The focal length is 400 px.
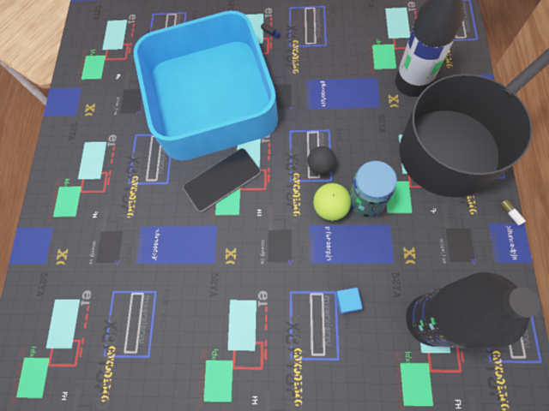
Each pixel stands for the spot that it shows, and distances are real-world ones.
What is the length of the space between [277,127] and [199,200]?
227 mm

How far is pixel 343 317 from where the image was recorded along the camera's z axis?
708 mm

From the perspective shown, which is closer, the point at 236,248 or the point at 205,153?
the point at 236,248

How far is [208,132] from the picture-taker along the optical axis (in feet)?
2.493

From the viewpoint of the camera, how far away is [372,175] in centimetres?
67.7

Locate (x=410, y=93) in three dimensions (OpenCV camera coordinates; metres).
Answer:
(0.287, -0.236, 0.839)

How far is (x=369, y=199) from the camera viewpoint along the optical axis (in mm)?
681

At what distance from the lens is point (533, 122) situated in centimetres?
110.4

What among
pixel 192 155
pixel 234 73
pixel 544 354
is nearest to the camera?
pixel 544 354

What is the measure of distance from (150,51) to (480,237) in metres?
0.778

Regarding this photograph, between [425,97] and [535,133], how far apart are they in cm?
55.4

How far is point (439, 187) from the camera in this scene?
0.740 m

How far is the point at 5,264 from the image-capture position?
1501 millimetres

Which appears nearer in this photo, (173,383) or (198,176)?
(173,383)

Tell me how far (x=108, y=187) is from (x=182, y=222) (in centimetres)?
18.0

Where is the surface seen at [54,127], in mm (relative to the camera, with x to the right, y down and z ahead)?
(-488, -174, 883)

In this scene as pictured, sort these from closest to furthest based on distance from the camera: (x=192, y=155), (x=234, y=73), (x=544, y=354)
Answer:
(x=544, y=354)
(x=192, y=155)
(x=234, y=73)

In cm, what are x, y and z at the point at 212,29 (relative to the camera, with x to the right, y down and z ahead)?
(-13.6, -38.7, 87.4)

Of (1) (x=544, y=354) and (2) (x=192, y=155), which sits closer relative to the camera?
(1) (x=544, y=354)

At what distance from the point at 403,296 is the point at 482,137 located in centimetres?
36.5

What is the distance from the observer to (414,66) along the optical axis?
0.766 meters

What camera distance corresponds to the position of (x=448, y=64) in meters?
0.868

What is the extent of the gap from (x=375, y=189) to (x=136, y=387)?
1.753 ft
